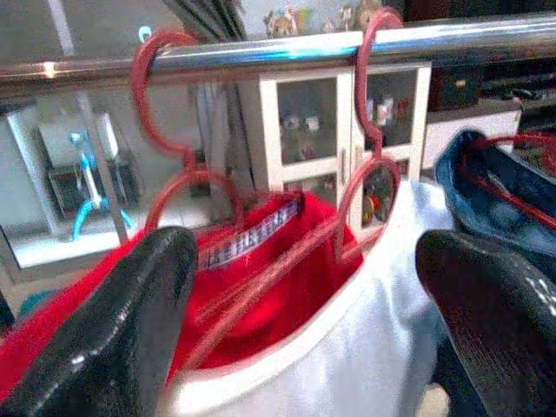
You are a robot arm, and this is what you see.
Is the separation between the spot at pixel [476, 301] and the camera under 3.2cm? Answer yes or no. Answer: no
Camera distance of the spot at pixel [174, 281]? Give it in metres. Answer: Somewhere near 0.084m.
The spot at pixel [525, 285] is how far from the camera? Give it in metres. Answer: Around 0.065m.
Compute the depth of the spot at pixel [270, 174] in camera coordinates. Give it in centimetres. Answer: Maybe 108.7cm.
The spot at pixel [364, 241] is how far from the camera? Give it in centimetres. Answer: 22.1cm.
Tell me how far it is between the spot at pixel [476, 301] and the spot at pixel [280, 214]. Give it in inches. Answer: About 8.2in, straight-line.
